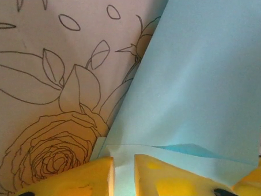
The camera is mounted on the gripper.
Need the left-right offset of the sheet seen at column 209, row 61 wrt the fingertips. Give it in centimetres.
4.4 cm right or so.

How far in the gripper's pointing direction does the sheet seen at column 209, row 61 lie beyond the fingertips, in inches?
1.5 in in the pointing direction.

